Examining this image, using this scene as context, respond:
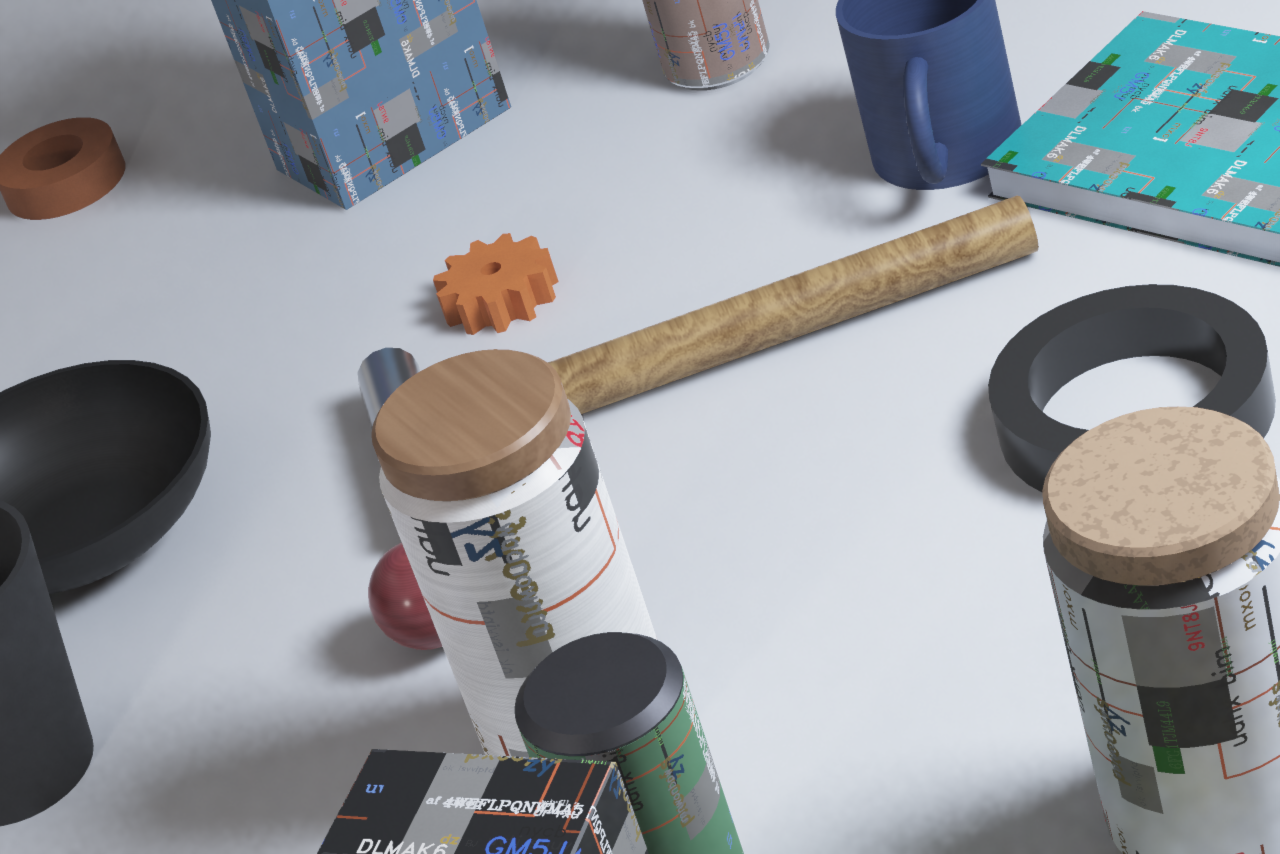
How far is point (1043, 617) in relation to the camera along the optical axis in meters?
1.088

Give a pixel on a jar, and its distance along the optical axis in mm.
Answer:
[1173, 625], 893 mm

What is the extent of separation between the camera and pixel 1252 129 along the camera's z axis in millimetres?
1267

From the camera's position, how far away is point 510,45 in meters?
1.527

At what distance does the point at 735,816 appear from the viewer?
3.439 feet

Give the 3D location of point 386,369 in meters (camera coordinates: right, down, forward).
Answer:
(-0.107, -0.024, 1.275)

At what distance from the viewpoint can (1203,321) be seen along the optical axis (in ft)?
3.814

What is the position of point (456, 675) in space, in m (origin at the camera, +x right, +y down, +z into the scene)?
(-0.065, 0.087, 1.062)

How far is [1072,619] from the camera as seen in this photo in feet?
3.012

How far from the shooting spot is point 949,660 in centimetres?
108.3

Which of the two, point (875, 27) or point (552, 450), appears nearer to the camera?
point (552, 450)

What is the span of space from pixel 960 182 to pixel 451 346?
0.234 m

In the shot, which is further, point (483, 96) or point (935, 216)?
point (483, 96)

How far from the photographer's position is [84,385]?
1316 mm

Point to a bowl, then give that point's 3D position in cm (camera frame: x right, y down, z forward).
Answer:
(101, 462), at (-23.4, 1.5, 131.1)

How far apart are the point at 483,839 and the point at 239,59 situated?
28.55 inches

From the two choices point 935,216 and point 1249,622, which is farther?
point 935,216

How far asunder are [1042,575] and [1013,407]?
0.076 meters

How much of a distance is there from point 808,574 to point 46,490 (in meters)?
0.363
